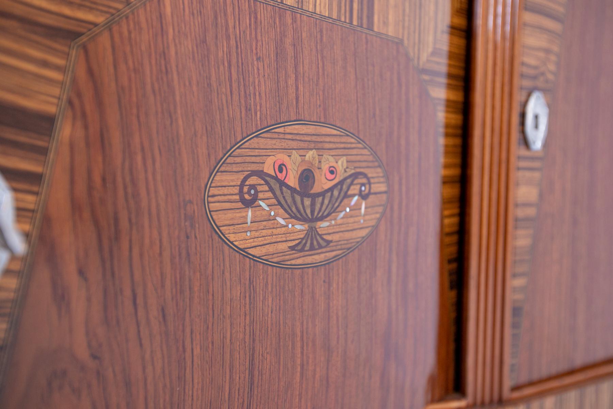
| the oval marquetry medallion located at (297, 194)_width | 13.8 cm |
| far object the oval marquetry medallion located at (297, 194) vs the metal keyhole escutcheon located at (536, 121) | The metal keyhole escutcheon |
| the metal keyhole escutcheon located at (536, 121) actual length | 5.5 cm |
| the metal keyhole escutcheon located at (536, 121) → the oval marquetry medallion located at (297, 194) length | 25.3 cm |
